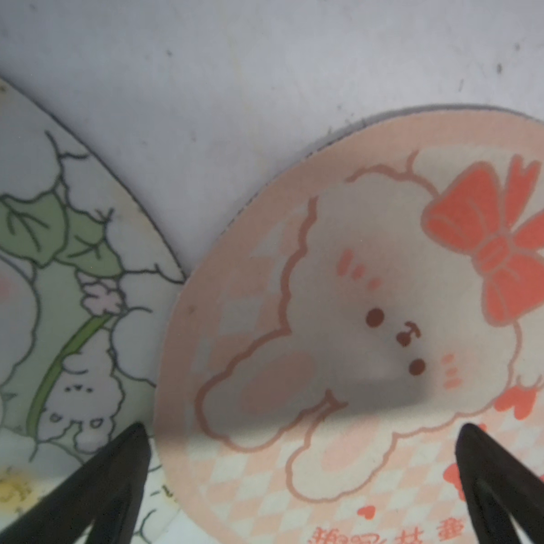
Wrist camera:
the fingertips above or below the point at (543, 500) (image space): above
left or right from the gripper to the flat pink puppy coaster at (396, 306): right
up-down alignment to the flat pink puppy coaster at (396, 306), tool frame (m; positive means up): 0.036
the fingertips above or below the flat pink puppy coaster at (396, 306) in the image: below
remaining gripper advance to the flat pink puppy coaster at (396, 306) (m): 0.017
